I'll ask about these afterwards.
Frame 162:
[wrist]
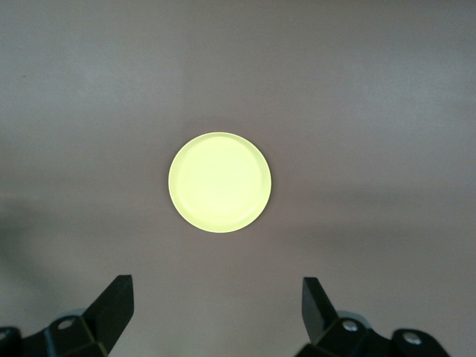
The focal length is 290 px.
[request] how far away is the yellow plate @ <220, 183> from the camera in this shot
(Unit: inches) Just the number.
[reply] 20.8
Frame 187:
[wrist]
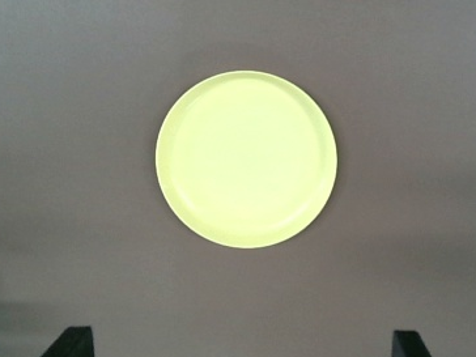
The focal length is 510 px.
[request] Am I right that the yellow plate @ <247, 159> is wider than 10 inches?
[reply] no
